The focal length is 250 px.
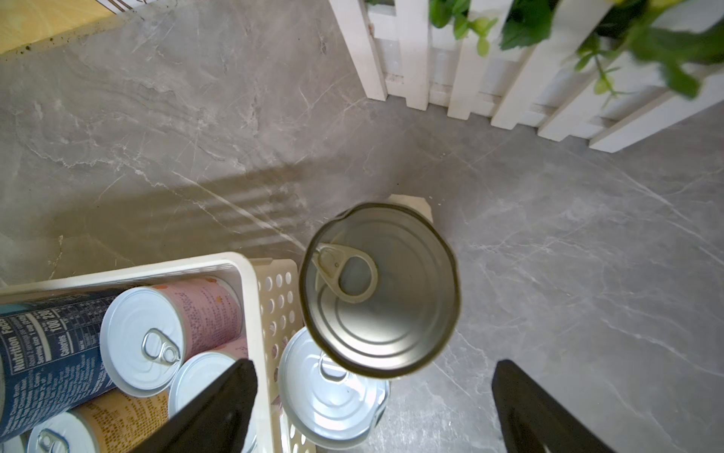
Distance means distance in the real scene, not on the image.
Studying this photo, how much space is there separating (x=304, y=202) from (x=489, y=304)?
0.586ft

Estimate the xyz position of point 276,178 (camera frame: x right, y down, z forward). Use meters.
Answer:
(-0.090, -0.045, 0.245)

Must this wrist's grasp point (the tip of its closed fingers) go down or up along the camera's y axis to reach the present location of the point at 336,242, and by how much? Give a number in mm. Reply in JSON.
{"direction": "up", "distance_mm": 44}

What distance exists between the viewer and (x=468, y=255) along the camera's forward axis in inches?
8.24

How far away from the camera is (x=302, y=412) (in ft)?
0.548

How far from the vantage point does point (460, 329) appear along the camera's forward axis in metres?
0.208

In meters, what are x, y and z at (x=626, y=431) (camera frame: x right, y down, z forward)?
(0.187, 0.138, 0.184)

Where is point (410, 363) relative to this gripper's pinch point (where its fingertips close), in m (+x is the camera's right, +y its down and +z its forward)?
(0.017, 0.005, 0.017)

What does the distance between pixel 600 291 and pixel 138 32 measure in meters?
0.511

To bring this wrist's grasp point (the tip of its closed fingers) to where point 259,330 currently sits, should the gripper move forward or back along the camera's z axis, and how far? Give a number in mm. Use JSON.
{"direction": "forward", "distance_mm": 57}

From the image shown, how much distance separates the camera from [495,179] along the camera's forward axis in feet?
0.683

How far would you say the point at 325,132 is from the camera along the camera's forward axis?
9.38 inches

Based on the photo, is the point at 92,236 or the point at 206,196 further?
the point at 92,236

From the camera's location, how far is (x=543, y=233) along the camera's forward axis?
0.200 m

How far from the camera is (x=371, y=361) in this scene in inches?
4.52

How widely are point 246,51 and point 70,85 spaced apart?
0.233 meters

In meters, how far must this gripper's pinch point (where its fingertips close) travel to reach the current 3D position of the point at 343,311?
0.030

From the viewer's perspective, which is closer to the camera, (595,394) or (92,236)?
(595,394)

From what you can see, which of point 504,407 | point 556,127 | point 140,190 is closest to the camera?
point 504,407

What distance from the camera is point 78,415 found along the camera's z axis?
0.200 meters

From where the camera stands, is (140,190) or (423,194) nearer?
(423,194)

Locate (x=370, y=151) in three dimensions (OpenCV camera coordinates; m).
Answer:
(0.001, -0.065, 0.229)

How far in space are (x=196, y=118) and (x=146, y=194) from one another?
0.094 m

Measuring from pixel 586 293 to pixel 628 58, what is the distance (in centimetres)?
14.9

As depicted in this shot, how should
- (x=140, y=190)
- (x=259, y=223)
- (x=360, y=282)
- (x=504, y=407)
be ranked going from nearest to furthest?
(x=504, y=407) → (x=360, y=282) → (x=259, y=223) → (x=140, y=190)

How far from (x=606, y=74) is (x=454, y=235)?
0.408 ft

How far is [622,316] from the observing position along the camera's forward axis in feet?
0.616
